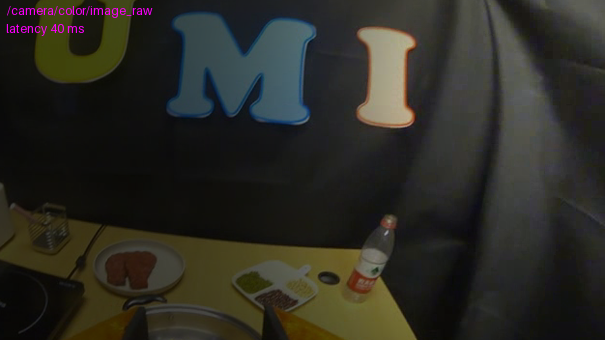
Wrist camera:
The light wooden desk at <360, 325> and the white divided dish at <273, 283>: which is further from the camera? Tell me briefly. Looks like the white divided dish.
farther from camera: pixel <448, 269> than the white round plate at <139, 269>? Yes.
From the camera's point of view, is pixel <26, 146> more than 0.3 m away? Yes.
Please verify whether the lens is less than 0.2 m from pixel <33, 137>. No.
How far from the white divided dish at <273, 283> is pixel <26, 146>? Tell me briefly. About 0.80 m apart.
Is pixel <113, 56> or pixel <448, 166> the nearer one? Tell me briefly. Pixel <113, 56>, it seems.
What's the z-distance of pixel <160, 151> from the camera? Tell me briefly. Approximately 0.72 m.
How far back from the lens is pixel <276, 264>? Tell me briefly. I'd estimate 0.72 m.
